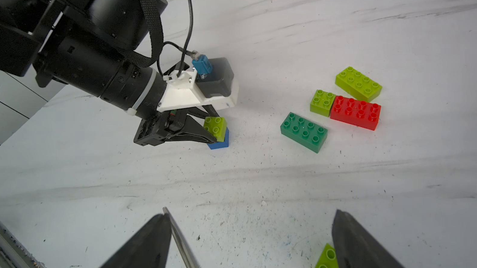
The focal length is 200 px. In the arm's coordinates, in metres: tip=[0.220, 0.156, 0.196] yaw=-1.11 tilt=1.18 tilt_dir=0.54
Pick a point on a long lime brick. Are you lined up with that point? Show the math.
Long lime brick: at (358, 84)
Going straight down, the gripper lands at: (283, 265)
Error right in the image ≈ 0.147 m
Error up in the image ≈ 0.220 m
Image right, in the arm's axes = (cos(yaw), sin(yaw)) = (cos(-1.11), sin(-1.11)) = (0.445, -0.896)
Image up, in the arm's axes = (-sin(yaw), cos(yaw)) = (0.896, 0.445)
Move = error right × image right + error up × image up = 0.147 × (0.445, -0.896) + 0.220 × (0.896, 0.445) = (0.263, -0.034) m
Goal = tip + move = (0.220, 0.156) + (0.263, -0.034) = (0.483, 0.122) m
Distance to move = √(0.263² + (-0.034)²) = 0.265 m
Lined up (within 0.02 m)? 0.265 ≥ 0.02, so no
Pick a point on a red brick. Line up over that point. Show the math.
Red brick: at (356, 112)
Going straight down, the gripper lands at: (283, 265)
Error right in the image ≈ 0.128 m
Error up in the image ≈ 0.171 m
Image right, in the arm's axes = (cos(yaw), sin(yaw)) = (cos(-1.11), sin(-1.11)) = (0.445, -0.896)
Image up, in the arm's axes = (-sin(yaw), cos(yaw)) = (0.896, 0.445)
Move = error right × image right + error up × image up = 0.128 × (0.445, -0.896) + 0.171 × (0.896, 0.445) = (0.210, -0.039) m
Goal = tip + move = (0.220, 0.156) + (0.210, -0.039) = (0.430, 0.117) m
Distance to move = √(0.210² + (-0.039)²) = 0.214 m
Lined up to begin with (within 0.02 m)? 0.214 ≥ 0.02, so no
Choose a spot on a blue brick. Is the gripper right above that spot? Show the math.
Blue brick: at (219, 144)
Going straight down, the gripper lands at: (283, 265)
Error right in the image ≈ -0.088 m
Error up in the image ≈ 0.151 m
Image right, in the arm's axes = (cos(yaw), sin(yaw)) = (cos(-1.11), sin(-1.11)) = (0.445, -0.896)
Image up, in the arm's axes = (-sin(yaw), cos(yaw)) = (0.896, 0.445)
Move = error right × image right + error up × image up = -0.088 × (0.445, -0.896) + 0.151 × (0.896, 0.445) = (0.096, 0.146) m
Goal = tip + move = (0.220, 0.156) + (0.096, 0.146) = (0.316, 0.302) m
Distance to move = √(0.096² + 0.146²) = 0.175 m
Lined up (within 0.02 m)? 0.175 ≥ 0.02, so no
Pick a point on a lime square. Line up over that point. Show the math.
Lime square: at (322, 102)
Going straight down, the gripper lands at: (283, 265)
Error right in the image ≈ 0.085 m
Error up in the image ≈ 0.198 m
Image right, in the arm's axes = (cos(yaw), sin(yaw)) = (cos(-1.11), sin(-1.11)) = (0.445, -0.896)
Image up, in the arm's axes = (-sin(yaw), cos(yaw)) = (0.896, 0.445)
Move = error right × image right + error up × image up = 0.085 × (0.445, -0.896) + 0.198 × (0.896, 0.445) = (0.215, 0.012) m
Goal = tip + move = (0.220, 0.156) + (0.215, 0.012) = (0.435, 0.168) m
Distance to move = √(0.215² + 0.012²) = 0.215 m
Lined up to begin with (within 0.02 m)? 0.215 ≥ 0.02, so no
